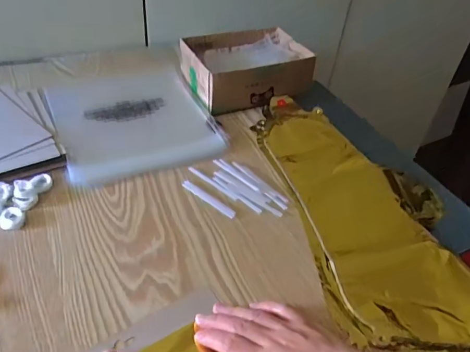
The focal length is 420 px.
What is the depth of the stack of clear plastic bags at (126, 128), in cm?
60.2
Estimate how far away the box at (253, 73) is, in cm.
67.9
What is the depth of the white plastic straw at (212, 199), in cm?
49.7
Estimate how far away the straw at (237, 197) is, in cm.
50.7
